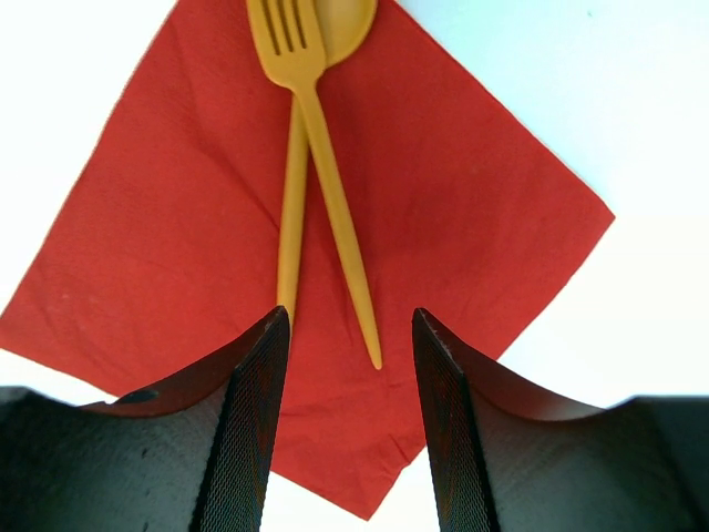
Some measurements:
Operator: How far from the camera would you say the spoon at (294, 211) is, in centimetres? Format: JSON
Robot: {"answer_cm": 17.4}
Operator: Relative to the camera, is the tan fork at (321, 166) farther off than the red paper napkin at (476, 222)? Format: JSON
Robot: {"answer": false}
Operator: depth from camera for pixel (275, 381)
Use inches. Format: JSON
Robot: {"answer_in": 4.7}
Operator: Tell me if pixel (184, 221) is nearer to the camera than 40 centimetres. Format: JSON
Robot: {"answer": true}
